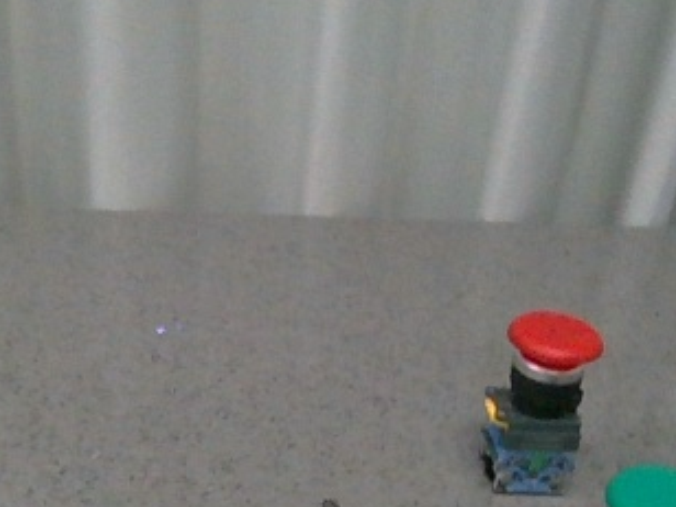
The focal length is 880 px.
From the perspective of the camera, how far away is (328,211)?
68.8cm

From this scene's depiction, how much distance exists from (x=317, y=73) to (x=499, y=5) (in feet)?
0.445

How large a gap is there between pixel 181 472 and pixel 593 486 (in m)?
0.188

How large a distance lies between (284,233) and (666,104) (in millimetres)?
296

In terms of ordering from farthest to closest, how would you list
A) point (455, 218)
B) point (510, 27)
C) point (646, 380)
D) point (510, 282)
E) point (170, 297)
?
point (455, 218)
point (510, 27)
point (510, 282)
point (170, 297)
point (646, 380)

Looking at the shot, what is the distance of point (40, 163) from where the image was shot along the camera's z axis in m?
0.673

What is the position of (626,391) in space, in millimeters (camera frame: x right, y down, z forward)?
(154, 75, 488)

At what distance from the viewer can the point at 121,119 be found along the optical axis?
64.7 centimetres

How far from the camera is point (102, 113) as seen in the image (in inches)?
25.34

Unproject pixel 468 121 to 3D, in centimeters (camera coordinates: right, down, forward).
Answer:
(9.5, -9.6, 69.0)

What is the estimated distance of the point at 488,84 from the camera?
679 millimetres

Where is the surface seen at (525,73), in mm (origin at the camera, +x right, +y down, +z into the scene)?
(132, -126, 668)

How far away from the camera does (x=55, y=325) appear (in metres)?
0.500

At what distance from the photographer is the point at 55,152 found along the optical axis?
2.188 feet

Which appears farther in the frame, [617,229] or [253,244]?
[617,229]

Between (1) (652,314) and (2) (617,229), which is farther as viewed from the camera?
(2) (617,229)

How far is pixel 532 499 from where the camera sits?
39.2 cm

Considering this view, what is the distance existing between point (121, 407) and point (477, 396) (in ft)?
0.609

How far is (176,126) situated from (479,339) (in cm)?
28.4

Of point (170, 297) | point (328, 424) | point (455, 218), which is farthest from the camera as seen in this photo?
point (455, 218)

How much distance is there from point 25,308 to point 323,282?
19.4 cm

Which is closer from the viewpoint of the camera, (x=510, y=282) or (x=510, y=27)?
(x=510, y=282)

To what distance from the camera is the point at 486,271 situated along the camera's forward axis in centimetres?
62.9
